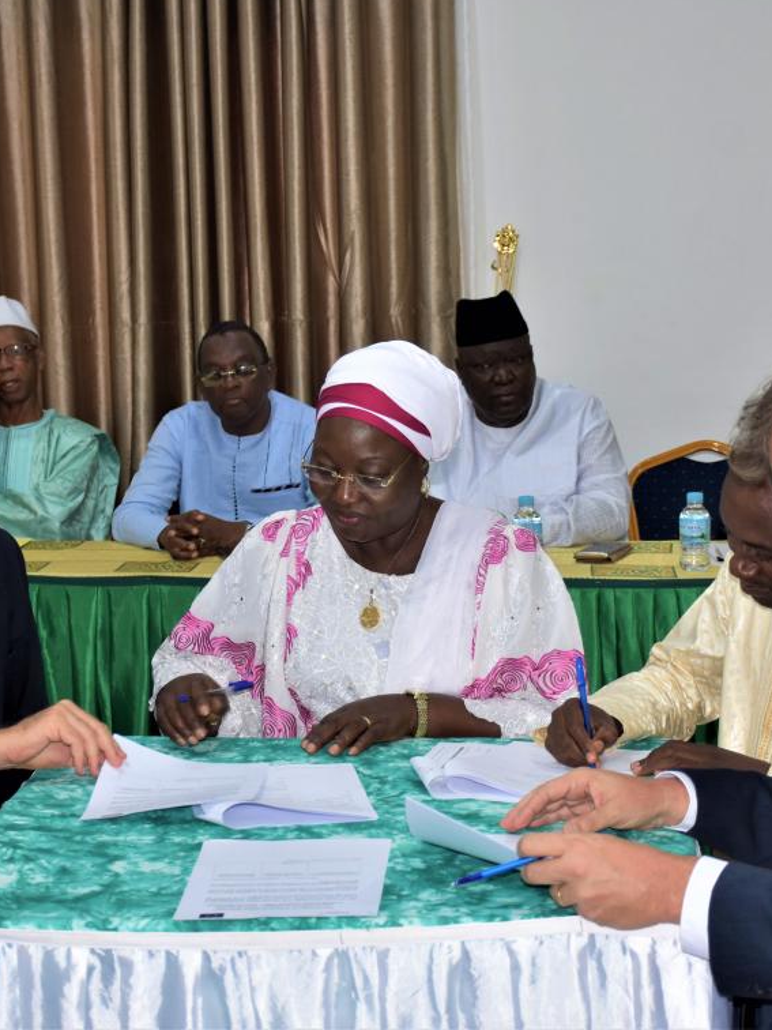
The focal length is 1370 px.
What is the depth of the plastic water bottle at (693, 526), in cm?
452.3
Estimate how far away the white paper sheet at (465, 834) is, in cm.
181.2
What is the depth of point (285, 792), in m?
2.018
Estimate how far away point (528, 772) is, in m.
2.168
